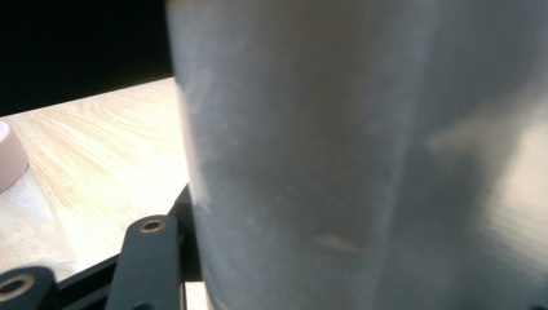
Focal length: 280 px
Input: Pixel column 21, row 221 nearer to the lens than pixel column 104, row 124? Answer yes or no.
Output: yes
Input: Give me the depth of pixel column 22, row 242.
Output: Close to 11.7 cm.
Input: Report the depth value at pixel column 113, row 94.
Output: Pixel column 113, row 94 sits about 46.5 cm away.
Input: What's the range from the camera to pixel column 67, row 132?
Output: That's 33.8 cm.
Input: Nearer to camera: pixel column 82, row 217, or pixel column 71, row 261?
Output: It's pixel column 71, row 261.
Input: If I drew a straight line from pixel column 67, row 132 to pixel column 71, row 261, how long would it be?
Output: The distance is about 23.7 cm.
